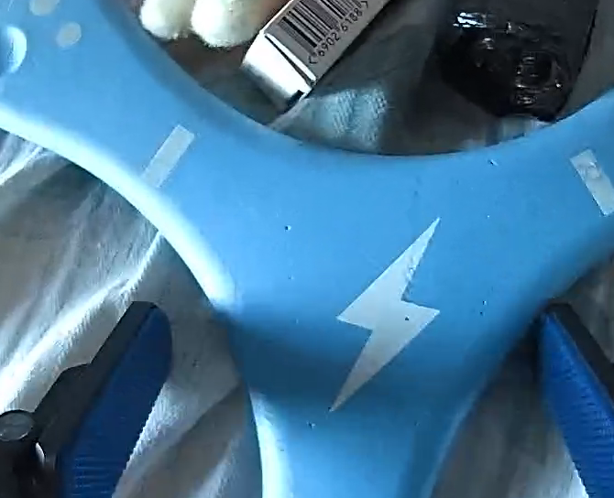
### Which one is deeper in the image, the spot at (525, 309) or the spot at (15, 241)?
The spot at (15, 241)

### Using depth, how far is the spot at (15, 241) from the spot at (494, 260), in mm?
117 mm

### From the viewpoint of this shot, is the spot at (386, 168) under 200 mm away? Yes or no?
Yes

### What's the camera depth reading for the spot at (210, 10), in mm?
124 mm

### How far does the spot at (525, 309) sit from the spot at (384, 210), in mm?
36 mm

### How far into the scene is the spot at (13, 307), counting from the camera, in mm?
129 mm

